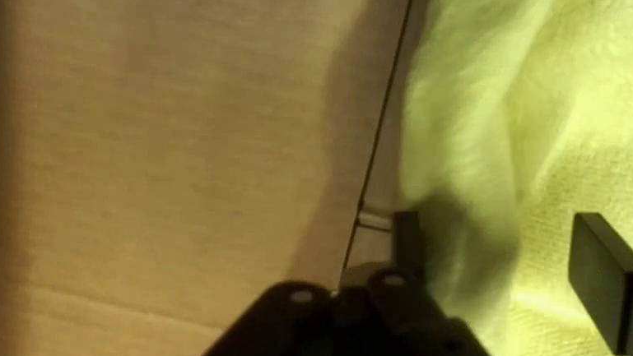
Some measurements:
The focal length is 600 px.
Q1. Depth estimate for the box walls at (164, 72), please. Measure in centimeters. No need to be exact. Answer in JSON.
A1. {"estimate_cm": 21}

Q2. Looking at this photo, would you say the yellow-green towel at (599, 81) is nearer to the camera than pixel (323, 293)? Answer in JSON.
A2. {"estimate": false}

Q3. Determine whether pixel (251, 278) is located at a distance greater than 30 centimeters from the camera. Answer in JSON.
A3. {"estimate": false}

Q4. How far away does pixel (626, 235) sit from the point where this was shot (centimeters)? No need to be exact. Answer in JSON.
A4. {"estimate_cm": 20}

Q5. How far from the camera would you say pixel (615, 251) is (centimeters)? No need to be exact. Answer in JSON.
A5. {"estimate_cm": 13}

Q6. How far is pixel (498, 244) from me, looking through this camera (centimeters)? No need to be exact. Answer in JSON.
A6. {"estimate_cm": 18}

